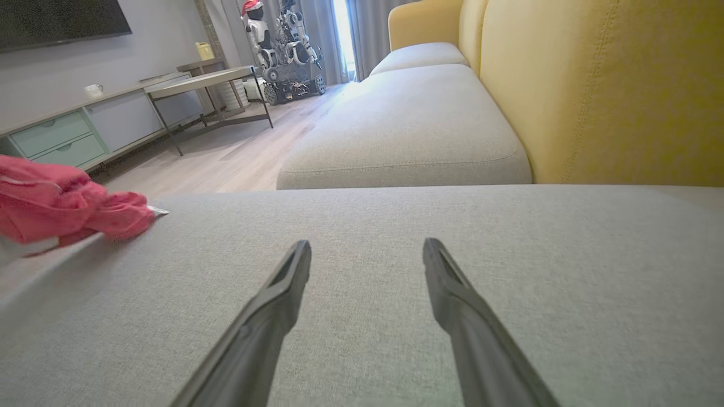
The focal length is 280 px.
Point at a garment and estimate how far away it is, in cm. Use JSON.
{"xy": [56, 205], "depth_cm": 32.8}
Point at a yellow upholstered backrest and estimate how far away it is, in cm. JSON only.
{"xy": [602, 68], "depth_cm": 37.4}
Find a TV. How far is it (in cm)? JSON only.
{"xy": [99, 16], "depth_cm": 198.8}
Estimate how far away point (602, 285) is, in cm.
21.5
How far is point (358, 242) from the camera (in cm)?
30.4
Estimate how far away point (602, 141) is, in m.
0.422
